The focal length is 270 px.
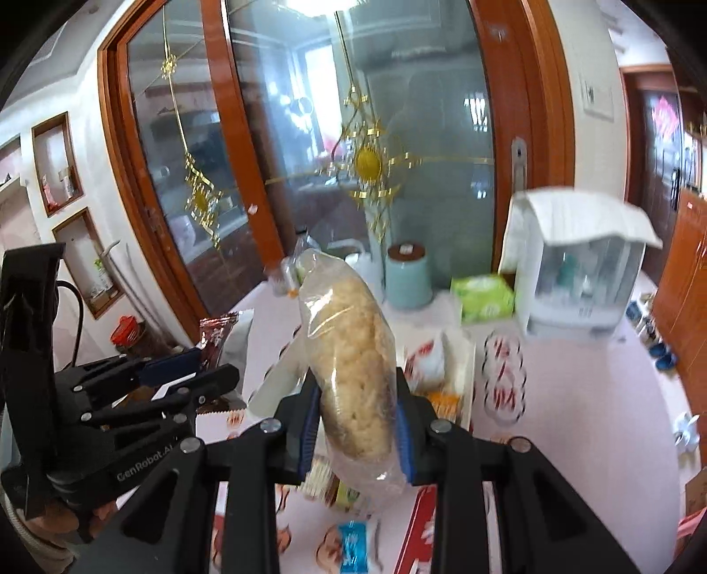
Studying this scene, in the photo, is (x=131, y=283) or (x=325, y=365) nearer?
(x=325, y=365)

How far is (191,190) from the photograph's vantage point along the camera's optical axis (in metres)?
0.828

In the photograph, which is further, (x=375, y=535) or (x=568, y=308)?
(x=568, y=308)

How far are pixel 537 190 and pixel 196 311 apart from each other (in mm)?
1518

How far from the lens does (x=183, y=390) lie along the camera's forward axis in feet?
0.402

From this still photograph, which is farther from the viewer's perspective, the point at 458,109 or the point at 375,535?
the point at 458,109

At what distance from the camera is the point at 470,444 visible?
6.6 centimetres

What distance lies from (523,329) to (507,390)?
0.147m

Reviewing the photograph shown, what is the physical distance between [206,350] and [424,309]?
528mm

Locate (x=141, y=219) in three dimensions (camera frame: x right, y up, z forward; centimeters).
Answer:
(-101.6, 40.4, 94.1)

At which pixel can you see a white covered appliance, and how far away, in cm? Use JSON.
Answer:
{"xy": [583, 283], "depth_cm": 36.5}

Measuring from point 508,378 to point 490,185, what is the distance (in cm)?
41.8

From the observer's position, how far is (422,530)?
0.835ft

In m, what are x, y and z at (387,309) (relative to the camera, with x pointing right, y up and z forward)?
(0.081, -0.013, 0.655)

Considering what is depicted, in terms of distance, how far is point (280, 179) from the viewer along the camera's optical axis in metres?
0.671

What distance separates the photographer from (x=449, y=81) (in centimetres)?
40.2

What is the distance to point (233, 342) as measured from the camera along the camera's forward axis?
183mm

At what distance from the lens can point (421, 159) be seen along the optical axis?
1.758ft
